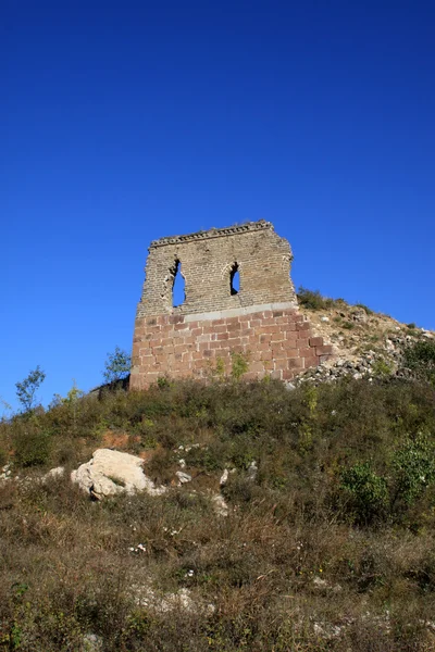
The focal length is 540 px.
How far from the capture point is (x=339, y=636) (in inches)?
205

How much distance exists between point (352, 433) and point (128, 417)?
5347 millimetres

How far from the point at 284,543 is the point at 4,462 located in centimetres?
659

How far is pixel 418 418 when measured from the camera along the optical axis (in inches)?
424

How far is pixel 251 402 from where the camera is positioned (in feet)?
40.8

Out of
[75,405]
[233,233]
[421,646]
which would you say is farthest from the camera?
[233,233]

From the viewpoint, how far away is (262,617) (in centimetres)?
527

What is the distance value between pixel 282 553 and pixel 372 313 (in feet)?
39.1

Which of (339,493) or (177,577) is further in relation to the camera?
(339,493)

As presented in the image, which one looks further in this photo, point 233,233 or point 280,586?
point 233,233

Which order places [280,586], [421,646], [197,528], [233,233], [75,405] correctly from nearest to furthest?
1. [421,646]
2. [280,586]
3. [197,528]
4. [75,405]
5. [233,233]

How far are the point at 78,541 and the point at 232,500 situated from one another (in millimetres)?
2808

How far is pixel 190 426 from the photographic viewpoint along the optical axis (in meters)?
11.9

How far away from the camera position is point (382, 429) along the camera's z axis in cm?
1038

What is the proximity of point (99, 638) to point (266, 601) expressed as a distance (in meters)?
1.72

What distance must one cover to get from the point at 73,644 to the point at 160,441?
6.47m

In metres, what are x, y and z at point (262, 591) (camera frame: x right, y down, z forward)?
(0.47, 2.79, 5.71)

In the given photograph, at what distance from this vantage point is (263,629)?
5148mm

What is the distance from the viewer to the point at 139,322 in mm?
17406

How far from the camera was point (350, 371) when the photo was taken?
14148 millimetres

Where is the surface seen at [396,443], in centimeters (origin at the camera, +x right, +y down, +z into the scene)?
(322, 212, 980)

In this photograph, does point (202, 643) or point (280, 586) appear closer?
point (202, 643)

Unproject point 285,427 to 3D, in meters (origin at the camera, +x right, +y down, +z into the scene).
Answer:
(1.39, 2.08, 11.14)
